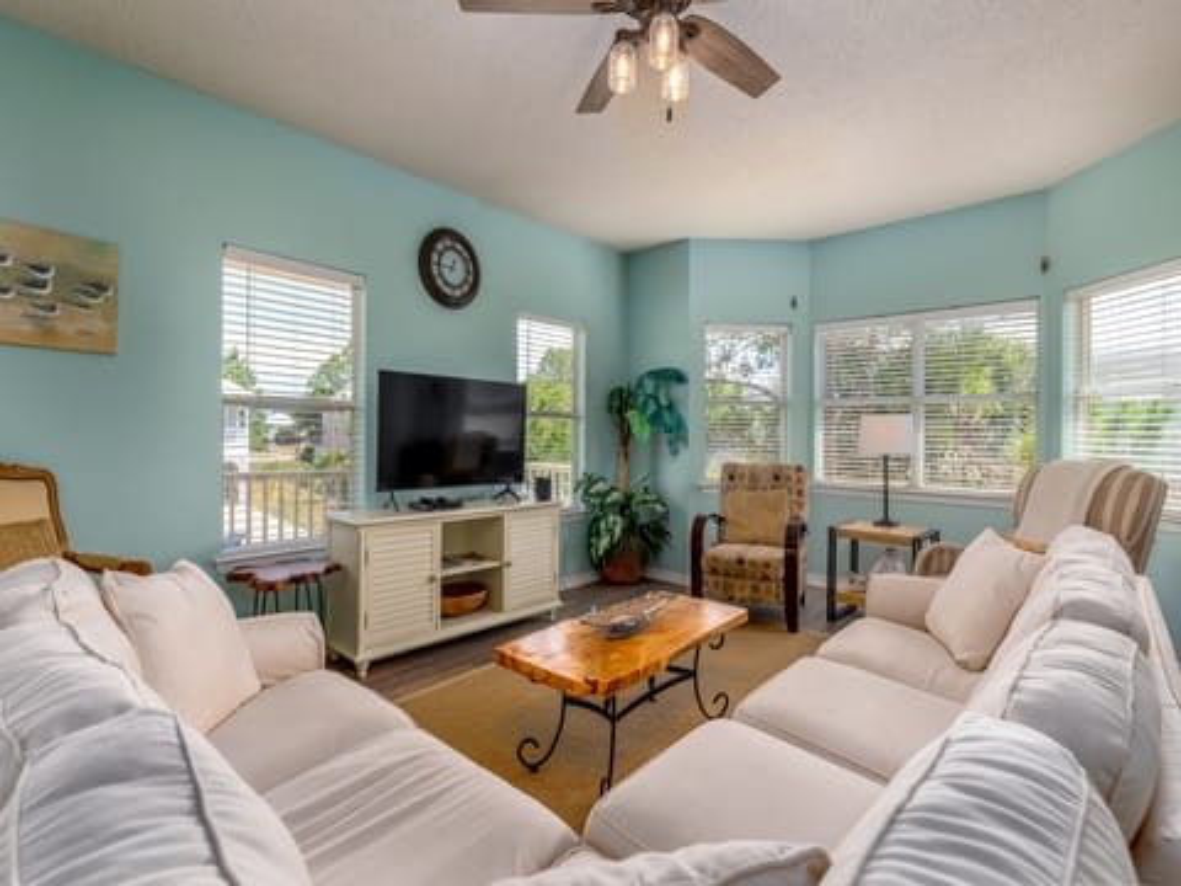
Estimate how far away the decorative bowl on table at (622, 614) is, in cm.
239.8
